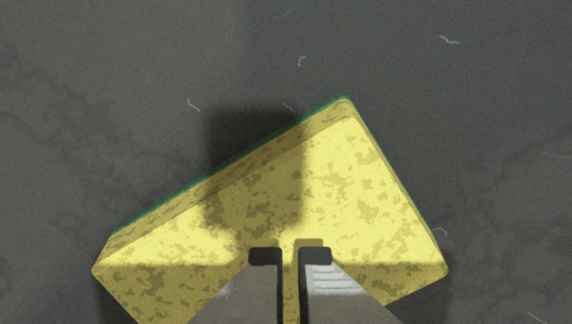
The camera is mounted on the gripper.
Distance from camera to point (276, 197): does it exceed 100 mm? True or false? true
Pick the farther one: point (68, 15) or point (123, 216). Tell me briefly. Point (123, 216) is deeper.
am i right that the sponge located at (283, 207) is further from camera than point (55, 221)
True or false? false
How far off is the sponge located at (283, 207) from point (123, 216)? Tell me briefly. Estimated: 69 mm.
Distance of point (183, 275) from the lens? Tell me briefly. 179 mm or so.
